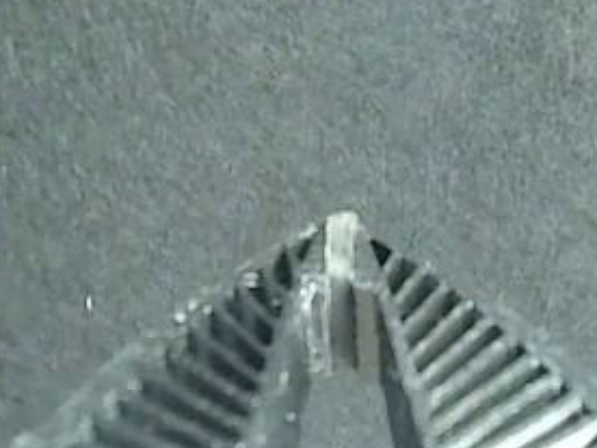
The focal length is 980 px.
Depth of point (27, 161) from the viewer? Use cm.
18.8cm
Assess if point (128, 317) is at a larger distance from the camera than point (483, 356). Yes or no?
yes
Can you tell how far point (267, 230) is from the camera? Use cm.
19.0cm
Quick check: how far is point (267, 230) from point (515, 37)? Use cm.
6.0cm
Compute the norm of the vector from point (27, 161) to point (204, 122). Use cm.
3.2cm
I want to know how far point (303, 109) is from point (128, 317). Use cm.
5.1cm
